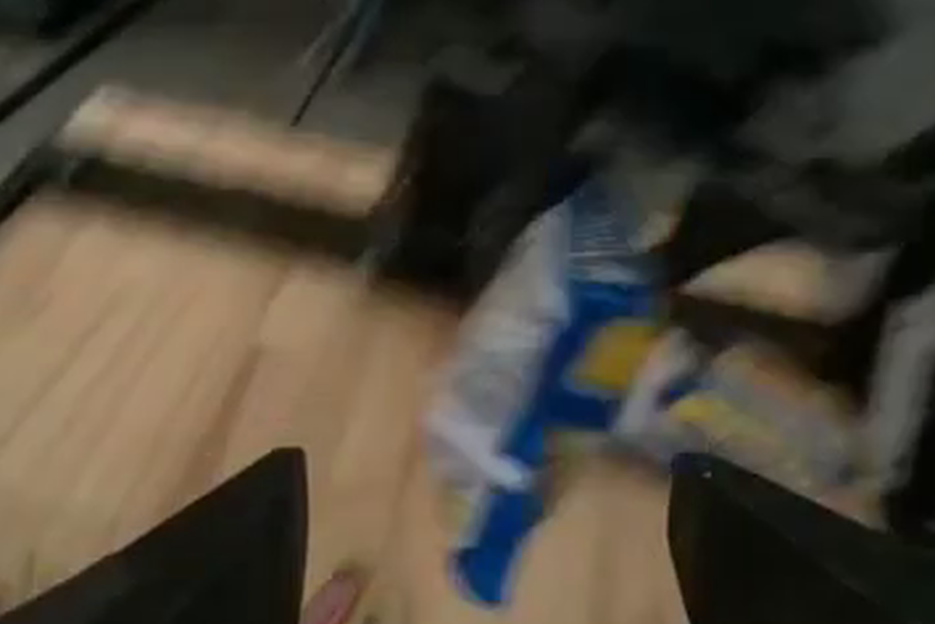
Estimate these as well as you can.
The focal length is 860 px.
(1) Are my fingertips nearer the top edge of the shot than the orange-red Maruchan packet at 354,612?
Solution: yes
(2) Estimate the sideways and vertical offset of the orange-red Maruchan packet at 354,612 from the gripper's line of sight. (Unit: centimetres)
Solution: left 5.3 and down 27.3
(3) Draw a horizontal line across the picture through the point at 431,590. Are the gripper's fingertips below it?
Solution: no
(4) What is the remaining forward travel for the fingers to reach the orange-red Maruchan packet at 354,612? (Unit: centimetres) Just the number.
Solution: 33.4
